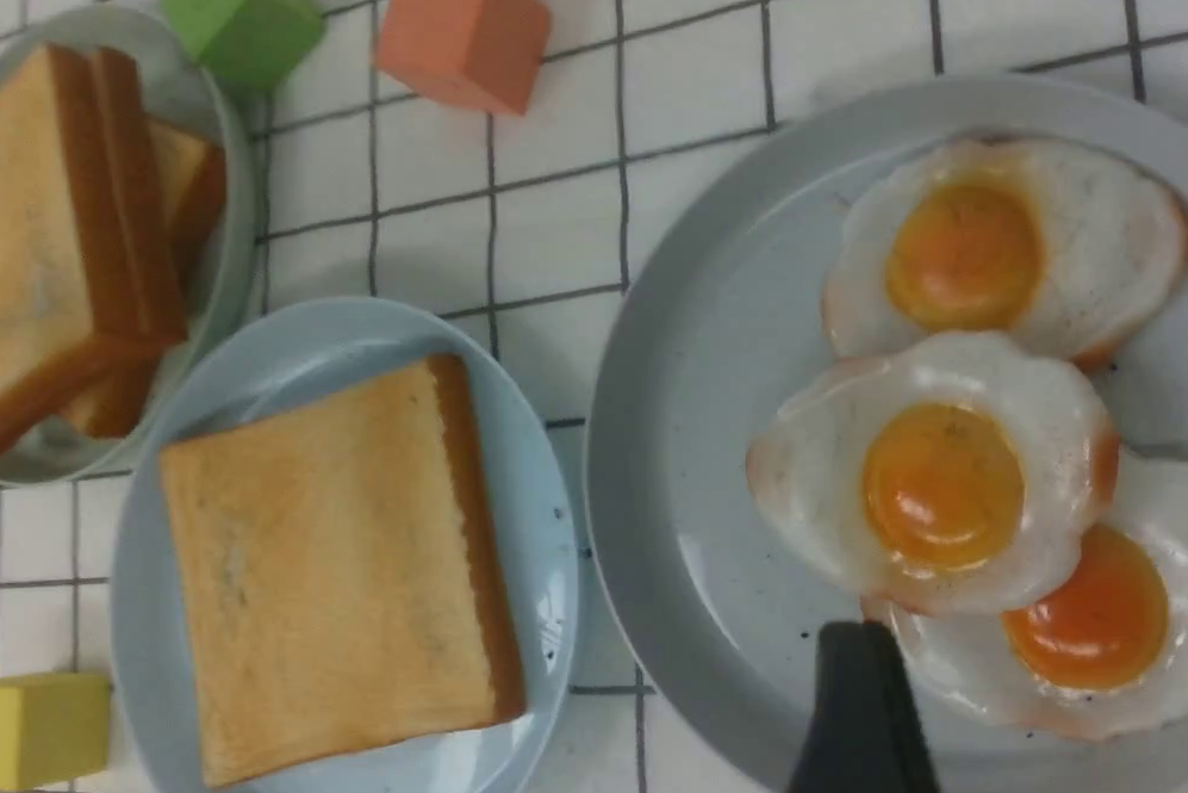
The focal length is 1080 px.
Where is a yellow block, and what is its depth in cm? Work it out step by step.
Pixel: (30, 743)
Edges: (30, 788), (33, 674)
Apparent size = sqrt((33 - 30)^2 + (788 - 674)^2) = 114 px
True size: about 3.9 cm
Depth = focal length * true size / apparent size = 1080 * 3.9 / 114 = 36.9 cm
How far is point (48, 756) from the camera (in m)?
0.38
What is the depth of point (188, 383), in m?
0.37
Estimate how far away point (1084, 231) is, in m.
0.26
